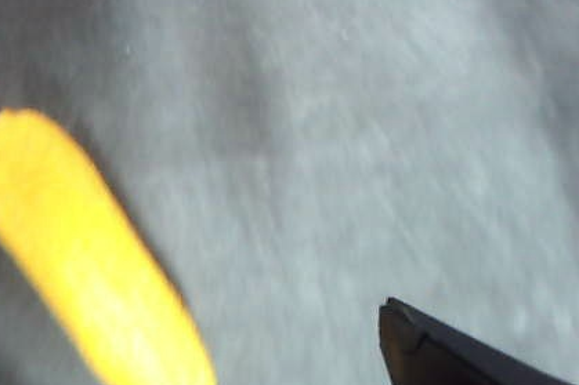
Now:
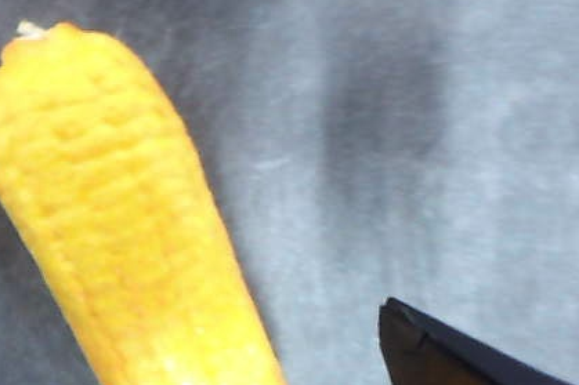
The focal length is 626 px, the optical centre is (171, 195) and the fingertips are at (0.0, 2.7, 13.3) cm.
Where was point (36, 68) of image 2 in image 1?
out of view
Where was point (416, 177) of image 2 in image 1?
[253, 168]
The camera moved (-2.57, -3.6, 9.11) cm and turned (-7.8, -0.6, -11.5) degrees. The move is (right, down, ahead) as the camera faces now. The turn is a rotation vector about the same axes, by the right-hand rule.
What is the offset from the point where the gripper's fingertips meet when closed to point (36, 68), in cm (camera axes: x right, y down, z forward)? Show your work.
In image 1: out of view, so can't triangulate
Estimated depth ~ 12.4 cm
Right of the camera = (x - centre x) * depth / focal length = (36 - 171) * 12.4 / 626 = -2.7 cm
Down from the camera = (y - centre y) * depth / focal length = (68 - 195) * 12.4 / 626 = -2.5 cm
From the fingertips = (right, down, depth) - fingertips = (-2.7, -2.5, 12.4) - (0.0, 2.7, 13.3) = (-2.7, -5.2, -0.9) cm
Between the fingers? no
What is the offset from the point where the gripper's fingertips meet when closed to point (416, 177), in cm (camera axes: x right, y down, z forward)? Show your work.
In image 1: (253, 168)
Lens distortion: small
Without the rotation = (253, 168) rotated by (7.8, 0.6, 11.5) degrees = (273, 100)
Shift in x = 273 - 416 = -143 px
Pixels from centre = 273 - 171 = 102 px
Depth = (focal length * move right - pixels from centre * move ahead) / shift = (626 * (-2.57) - 102 * 9.11) / (-143) = (-1608.82 - 929.22) / (-143) = -2538.04 / (-143) = 17.7 cm
Right of the camera = (x - centre x) * depth / focal length = (416 - 171) * 17.7 / 626 = 6.9 cm
Down from the camera = (y - centre y) * depth / focal length = (177 - 195) * 17.7 / 626 = -0.5 cm
From the fingertips = (right, down, depth) - fingertips = (6.9, -0.5, 17.7) - (0.0, 2.7, 13.3) = (6.9, -3.2, 4.4) cm
Between the fingers? no
